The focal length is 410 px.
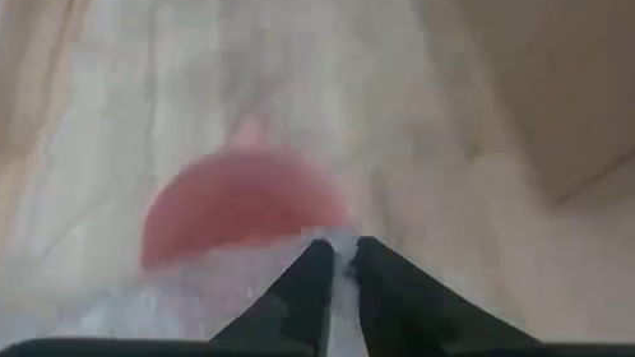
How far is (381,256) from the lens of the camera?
0.09m

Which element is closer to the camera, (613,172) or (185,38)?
(613,172)

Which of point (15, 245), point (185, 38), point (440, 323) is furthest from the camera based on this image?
point (185, 38)

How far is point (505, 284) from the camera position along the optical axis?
264 mm

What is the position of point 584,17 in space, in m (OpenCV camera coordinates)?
(0.150, -0.091, 0.236)

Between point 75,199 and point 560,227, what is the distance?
13.04 inches

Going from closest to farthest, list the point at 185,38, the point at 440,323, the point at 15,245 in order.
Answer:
1. the point at 440,323
2. the point at 15,245
3. the point at 185,38

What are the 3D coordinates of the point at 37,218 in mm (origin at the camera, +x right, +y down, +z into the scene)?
(-189, 27, 269)

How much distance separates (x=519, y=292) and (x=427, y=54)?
7.88 inches

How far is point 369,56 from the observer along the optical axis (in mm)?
347

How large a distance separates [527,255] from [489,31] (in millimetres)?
175

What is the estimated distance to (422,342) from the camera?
0.06 m

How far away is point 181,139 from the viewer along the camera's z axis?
0.993ft

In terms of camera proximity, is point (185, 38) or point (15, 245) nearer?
point (15, 245)

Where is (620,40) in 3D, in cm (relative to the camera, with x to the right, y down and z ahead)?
(15.7, -7.2, 21.9)

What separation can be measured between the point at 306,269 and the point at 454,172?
0.787ft

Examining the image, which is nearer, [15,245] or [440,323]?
[440,323]

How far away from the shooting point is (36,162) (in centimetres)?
28.8

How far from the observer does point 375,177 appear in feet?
0.97

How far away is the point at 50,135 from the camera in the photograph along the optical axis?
29.9 centimetres

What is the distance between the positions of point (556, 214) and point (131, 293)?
0.28m

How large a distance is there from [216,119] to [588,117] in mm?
247

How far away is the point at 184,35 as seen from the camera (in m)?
0.35
